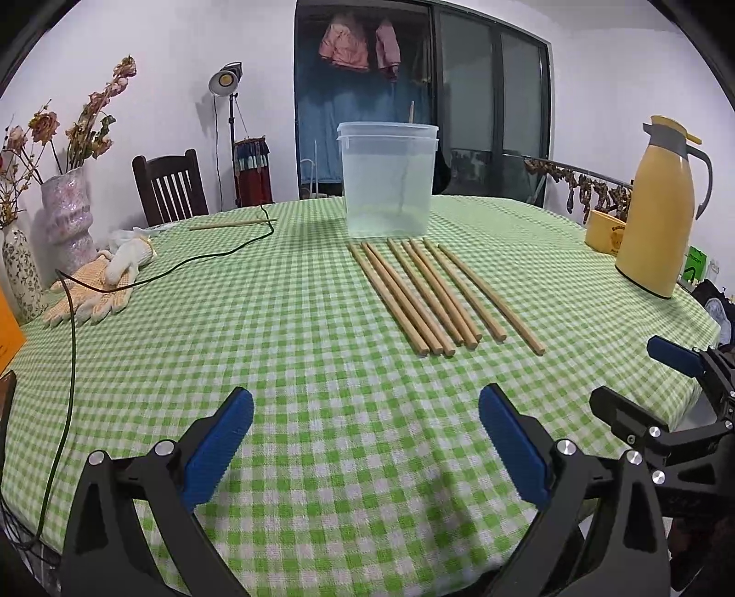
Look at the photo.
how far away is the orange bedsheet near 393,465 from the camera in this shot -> I can't see the orange bedsheet here.
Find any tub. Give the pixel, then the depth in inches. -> 387,178, 15.0 inches
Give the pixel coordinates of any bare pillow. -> I can't find the bare pillow in this picture.
